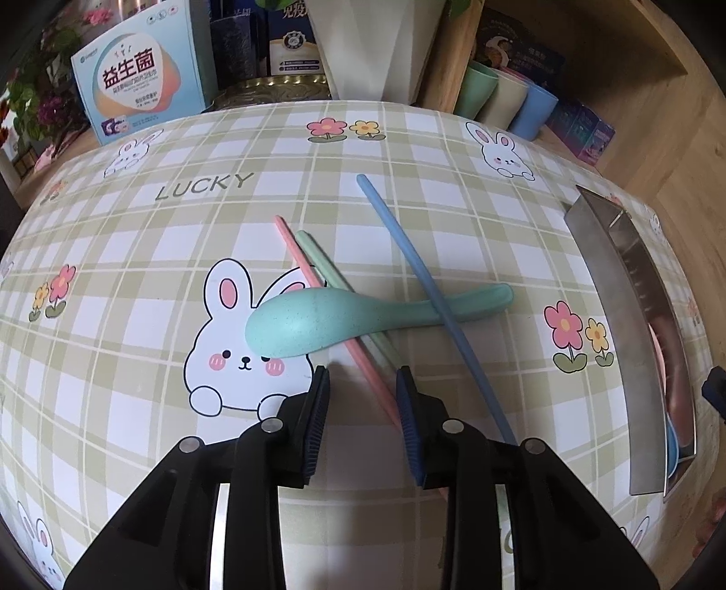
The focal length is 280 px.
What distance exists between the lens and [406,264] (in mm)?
168

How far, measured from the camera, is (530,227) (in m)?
0.205

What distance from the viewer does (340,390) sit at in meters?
0.128

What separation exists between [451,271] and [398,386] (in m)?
0.086

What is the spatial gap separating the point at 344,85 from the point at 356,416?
369 mm

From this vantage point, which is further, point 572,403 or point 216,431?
point 572,403

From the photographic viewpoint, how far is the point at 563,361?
0.146 metres

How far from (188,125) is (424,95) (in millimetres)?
325

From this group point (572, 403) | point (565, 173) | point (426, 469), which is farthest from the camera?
point (565, 173)

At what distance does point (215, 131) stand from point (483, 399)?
35.0cm

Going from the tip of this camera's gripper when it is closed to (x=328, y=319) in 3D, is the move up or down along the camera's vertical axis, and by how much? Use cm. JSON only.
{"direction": "up", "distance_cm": 2.6}

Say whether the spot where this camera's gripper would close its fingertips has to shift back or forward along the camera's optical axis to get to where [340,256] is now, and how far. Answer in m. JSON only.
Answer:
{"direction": "forward", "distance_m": 0.036}

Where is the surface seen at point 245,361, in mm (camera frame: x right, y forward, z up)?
(-58, 130, -30)

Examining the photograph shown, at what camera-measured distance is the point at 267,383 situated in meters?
0.126

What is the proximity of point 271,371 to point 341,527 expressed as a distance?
0.273ft

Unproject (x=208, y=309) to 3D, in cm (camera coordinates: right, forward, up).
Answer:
(-8.6, 14.1, -0.4)

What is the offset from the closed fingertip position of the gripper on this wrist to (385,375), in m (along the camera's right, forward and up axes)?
(0.013, 0.003, -0.001)

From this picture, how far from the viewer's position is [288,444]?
0.073 m

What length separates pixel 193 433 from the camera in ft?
0.356

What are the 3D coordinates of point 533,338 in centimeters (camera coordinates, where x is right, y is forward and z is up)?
(11.0, 15.2, -2.3)

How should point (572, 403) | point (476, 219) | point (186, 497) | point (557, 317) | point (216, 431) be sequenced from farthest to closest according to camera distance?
point (476, 219) > point (557, 317) > point (572, 403) > point (216, 431) > point (186, 497)

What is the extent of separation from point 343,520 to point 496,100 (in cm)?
49.2

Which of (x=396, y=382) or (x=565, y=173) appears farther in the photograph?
(x=565, y=173)

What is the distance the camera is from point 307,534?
92mm

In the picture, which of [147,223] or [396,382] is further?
[147,223]

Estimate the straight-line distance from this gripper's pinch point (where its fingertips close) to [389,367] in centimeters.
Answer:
1.6

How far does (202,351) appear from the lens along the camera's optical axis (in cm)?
12.9
